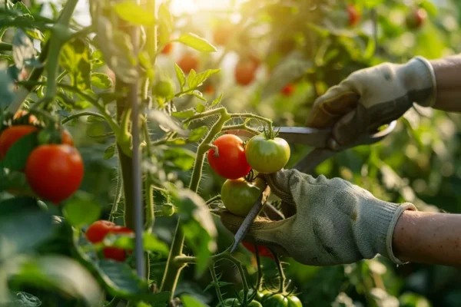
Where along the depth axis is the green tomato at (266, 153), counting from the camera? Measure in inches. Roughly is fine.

44 inches.

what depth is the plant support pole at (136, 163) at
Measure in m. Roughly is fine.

0.92 meters.

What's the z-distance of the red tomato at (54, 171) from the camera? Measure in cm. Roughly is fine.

88 centimeters.

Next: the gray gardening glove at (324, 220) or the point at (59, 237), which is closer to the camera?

The point at (59, 237).

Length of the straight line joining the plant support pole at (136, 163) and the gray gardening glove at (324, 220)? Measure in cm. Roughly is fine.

37 centimeters.

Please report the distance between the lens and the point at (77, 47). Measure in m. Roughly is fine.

0.97 meters.

